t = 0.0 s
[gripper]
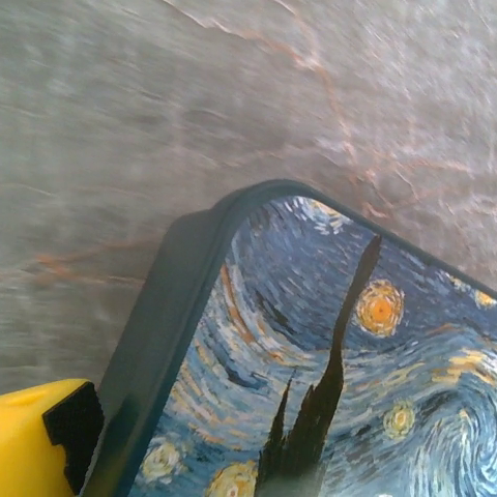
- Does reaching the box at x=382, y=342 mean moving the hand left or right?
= right
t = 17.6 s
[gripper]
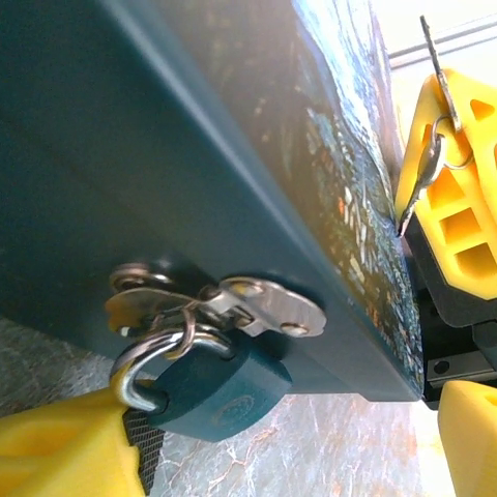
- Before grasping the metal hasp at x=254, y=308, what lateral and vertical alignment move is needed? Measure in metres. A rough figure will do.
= left 0.01, up 0.04
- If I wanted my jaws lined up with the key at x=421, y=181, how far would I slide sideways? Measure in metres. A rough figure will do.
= right 0.03
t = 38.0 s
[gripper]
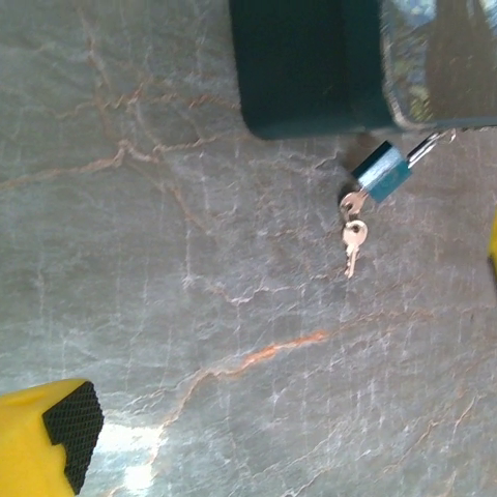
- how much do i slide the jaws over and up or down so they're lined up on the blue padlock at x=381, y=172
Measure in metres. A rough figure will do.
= right 0.04, up 0.02
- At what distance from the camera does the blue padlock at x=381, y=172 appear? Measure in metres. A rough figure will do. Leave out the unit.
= 0.20
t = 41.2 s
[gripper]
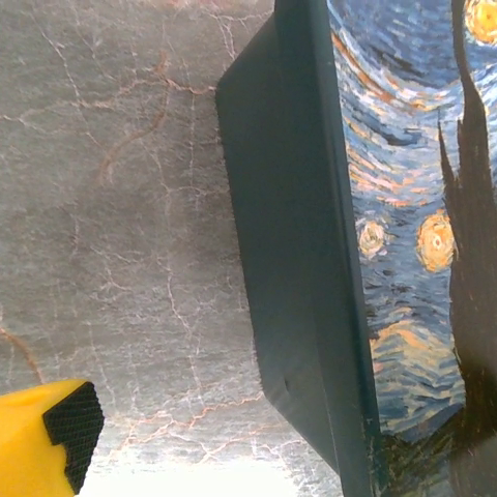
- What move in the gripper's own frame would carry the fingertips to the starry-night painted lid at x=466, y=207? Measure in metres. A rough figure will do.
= right 0.03, up 0.04, forward 0.01
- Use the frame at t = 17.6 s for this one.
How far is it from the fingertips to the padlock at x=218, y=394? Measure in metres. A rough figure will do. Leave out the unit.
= 0.02
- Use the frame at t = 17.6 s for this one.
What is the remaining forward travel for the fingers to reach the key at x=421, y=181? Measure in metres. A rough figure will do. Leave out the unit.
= 0.04
